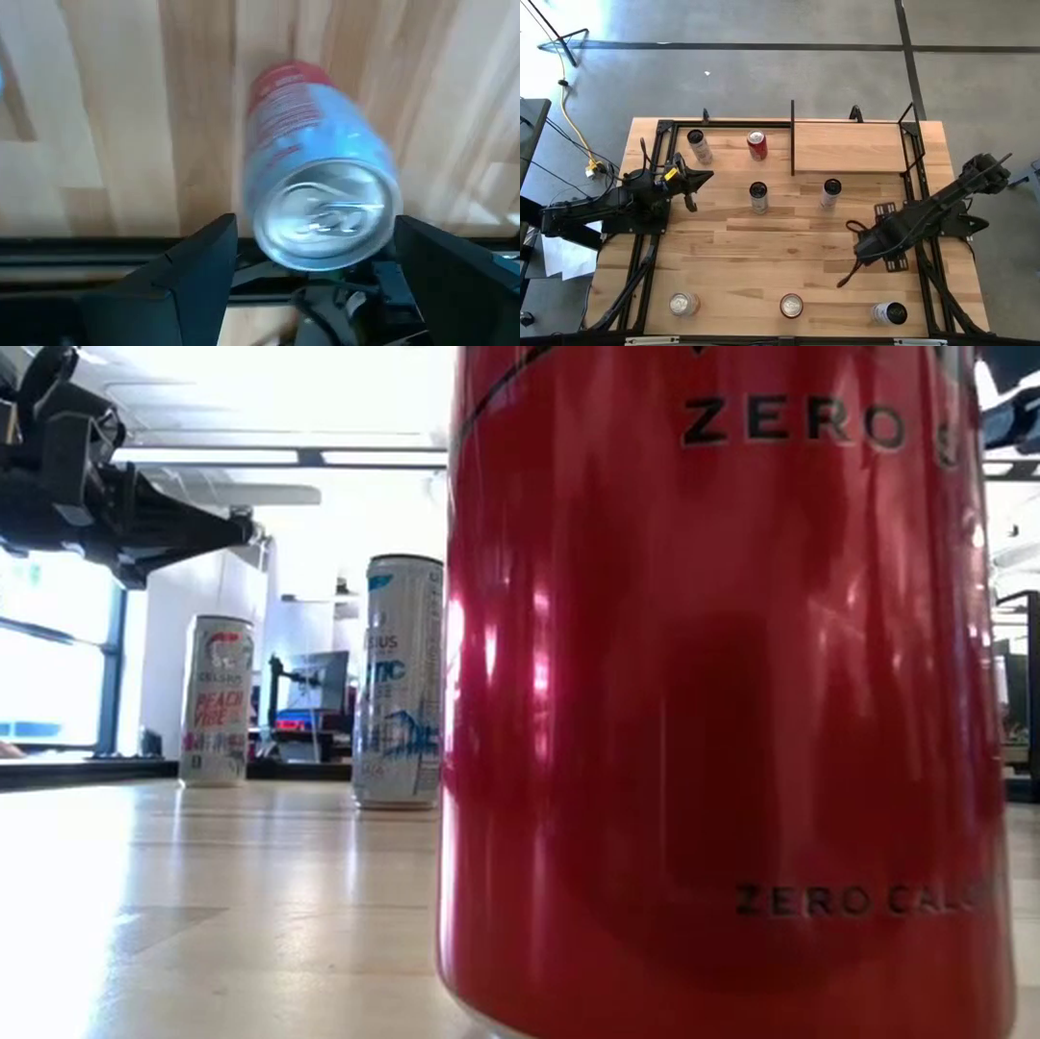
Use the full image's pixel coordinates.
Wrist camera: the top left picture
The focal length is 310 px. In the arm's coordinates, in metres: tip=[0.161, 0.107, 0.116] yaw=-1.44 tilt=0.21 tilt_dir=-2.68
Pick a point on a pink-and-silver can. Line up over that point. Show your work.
Pink-and-silver can: at (317, 169)
Where the gripper would land: (318, 203)
Offset right in the image ≈ -0.001 m
Offset up in the image ≈ 0.016 m
Image right, in the arm's axes = (cos(yaw), sin(yaw)) = (cos(-1.44), sin(-1.44)) = (0.130, -0.991)
Image up, in the arm's axes = (-sin(yaw), cos(yaw)) = (0.991, 0.130)
Move = offset right × image right + offset up × image up = -0.001 × (0.130, -0.991) + 0.016 × (0.991, 0.130) = (0.016, 0.003) m
New position = tip + move = (0.161, 0.107) + (0.016, 0.003) = (0.177, 0.110) m
Distance to move = √(0.016² + 0.003²) = 0.016 m
Lined up to begin with (within 0.02 m)? 0.016 < 0.02, so yes
